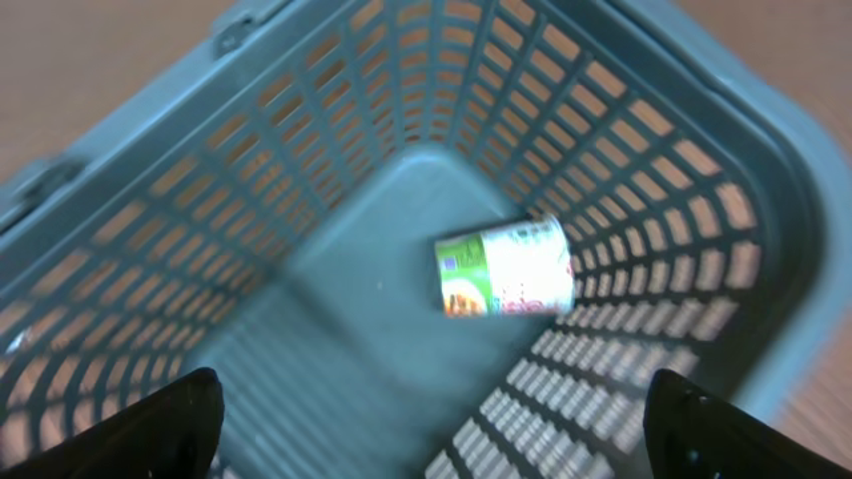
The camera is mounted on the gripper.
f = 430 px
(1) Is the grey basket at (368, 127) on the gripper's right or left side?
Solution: left
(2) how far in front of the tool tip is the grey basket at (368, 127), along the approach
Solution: Still 0.286 meters.
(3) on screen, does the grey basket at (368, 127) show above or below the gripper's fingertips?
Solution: The grey basket at (368, 127) appears above the gripper's fingertips in the photo.
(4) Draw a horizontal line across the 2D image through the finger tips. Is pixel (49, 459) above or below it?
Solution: Pixel (49, 459) appears below the finger tips in the 2D image.
